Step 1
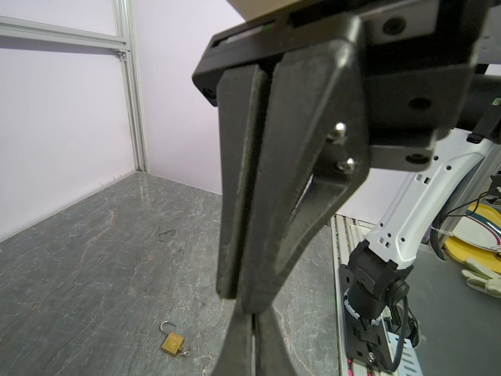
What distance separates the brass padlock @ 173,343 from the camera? 0.327m
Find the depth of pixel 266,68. 0.075m
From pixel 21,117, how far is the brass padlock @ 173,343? 0.564m
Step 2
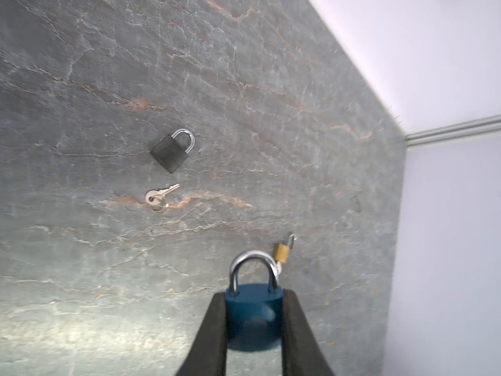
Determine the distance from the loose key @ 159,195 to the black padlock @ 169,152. 0.046m
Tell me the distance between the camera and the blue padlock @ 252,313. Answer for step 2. 0.079m
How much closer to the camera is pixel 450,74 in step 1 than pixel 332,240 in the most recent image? 0.365m
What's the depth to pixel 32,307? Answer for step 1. 0.354m
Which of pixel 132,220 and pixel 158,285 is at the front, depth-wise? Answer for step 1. Pixel 158,285
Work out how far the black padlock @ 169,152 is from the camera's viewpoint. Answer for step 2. 0.238m
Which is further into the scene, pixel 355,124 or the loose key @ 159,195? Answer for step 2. Pixel 355,124
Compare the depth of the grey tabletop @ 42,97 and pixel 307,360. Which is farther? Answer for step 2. The grey tabletop @ 42,97
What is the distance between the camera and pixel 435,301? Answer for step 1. 0.461m
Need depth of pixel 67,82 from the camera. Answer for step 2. 0.198m
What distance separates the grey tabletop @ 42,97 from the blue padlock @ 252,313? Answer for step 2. 0.248m
